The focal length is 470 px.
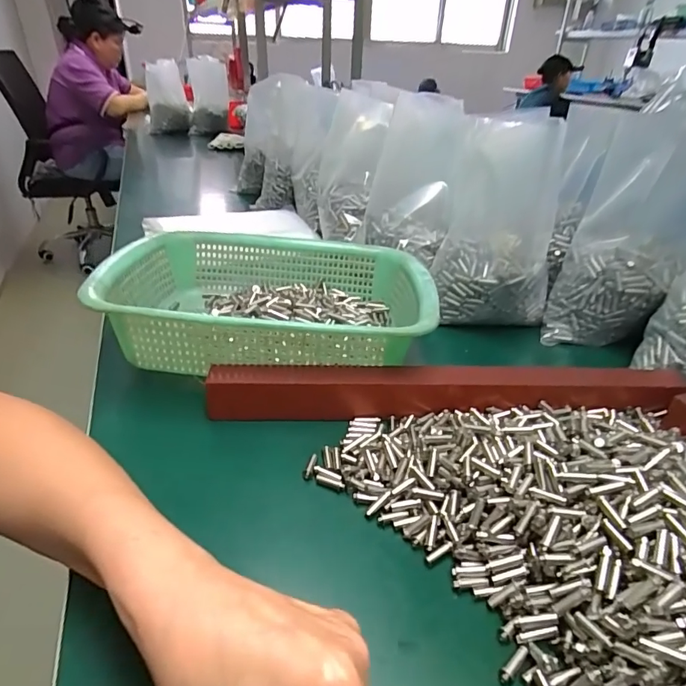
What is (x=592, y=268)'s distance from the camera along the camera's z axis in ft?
1.61

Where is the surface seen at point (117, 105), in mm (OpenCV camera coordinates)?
(-997, -1053, 2060)

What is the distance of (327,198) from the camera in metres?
0.70

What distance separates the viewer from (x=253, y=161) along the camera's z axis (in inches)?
36.83

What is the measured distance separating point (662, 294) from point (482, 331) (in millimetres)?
178

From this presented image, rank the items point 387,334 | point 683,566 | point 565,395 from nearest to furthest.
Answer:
1. point 683,566
2. point 387,334
3. point 565,395

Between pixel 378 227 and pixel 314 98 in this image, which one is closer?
pixel 378 227

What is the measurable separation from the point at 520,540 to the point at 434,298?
21.4cm

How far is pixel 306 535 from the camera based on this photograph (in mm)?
304

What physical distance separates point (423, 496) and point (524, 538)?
6.4 cm

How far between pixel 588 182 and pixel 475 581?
1.525 feet

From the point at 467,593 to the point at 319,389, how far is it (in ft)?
0.57

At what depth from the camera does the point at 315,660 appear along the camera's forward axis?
165 millimetres

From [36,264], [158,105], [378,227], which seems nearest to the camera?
[378,227]

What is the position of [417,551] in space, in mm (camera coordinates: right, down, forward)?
(46, 127, 283)

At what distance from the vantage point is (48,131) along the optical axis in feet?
6.61

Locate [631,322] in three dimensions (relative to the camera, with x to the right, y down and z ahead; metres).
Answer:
(0.302, -0.021, 0.488)

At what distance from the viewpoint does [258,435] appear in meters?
0.37

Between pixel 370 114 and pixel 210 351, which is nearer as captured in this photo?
pixel 210 351

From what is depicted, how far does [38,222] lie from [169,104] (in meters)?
1.28

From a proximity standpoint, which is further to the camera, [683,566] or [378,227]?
[378,227]

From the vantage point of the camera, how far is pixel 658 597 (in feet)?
0.70

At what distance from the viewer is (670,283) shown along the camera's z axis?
45.3 centimetres
